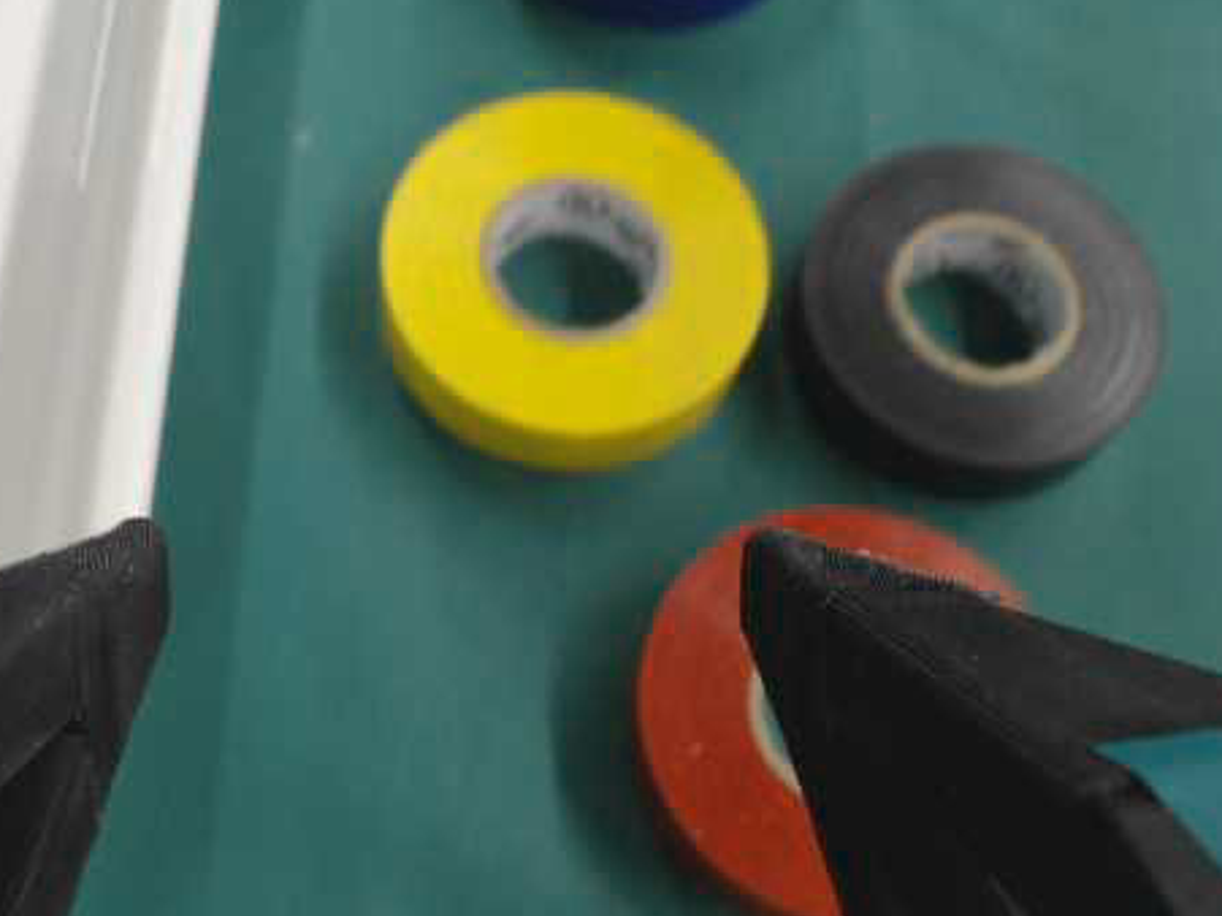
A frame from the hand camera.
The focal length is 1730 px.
How wide is the yellow roll near (589, 166), so I know how far to open the claw? No need to be exact.

0.07m

how far between the black tape near (968, 424) and the yellow roll near (589, 166)
No need to be exact.

0.09m

For a 0.09m opening, is the black tape near (968, 424) narrow enough? Write 1 for yes and 0 for no.

1

What's the depth to the red roll near (711, 733)? No need to be exact.

0.30m

